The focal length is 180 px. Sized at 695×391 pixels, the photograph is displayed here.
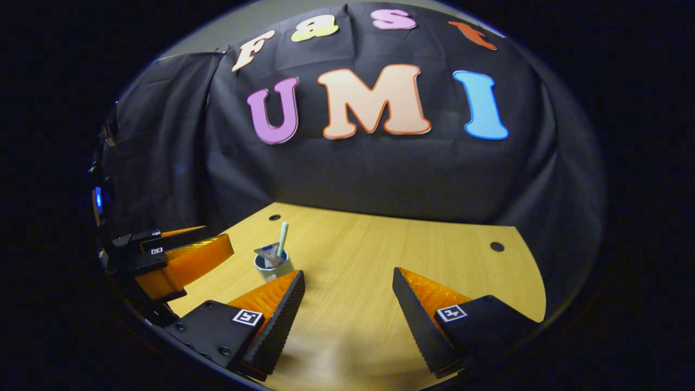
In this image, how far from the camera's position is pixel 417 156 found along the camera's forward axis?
0.512 metres

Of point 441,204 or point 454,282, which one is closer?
point 454,282

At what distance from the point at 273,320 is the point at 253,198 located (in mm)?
865

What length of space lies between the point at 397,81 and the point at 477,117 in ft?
0.946

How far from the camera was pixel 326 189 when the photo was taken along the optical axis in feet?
2.248

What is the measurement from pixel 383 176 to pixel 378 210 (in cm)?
15.4

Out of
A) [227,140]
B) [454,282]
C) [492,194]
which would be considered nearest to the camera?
[454,282]

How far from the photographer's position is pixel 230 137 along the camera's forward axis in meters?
0.623

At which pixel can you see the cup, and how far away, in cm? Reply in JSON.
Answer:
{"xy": [270, 266], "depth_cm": 28.4}

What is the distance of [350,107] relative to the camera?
0.511 metres

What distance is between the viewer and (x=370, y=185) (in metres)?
0.618

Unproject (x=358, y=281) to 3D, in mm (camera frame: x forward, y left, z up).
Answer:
(403, -25, -235)

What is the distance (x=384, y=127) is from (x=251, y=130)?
55.8 centimetres

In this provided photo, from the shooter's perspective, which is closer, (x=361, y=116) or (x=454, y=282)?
(x=454, y=282)

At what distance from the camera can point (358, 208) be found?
0.680 m

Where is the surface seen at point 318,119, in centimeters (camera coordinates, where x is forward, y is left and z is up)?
(56.4, 10.9, 33.4)

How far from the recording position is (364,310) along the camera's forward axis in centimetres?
30.8

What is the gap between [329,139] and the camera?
1.923 feet
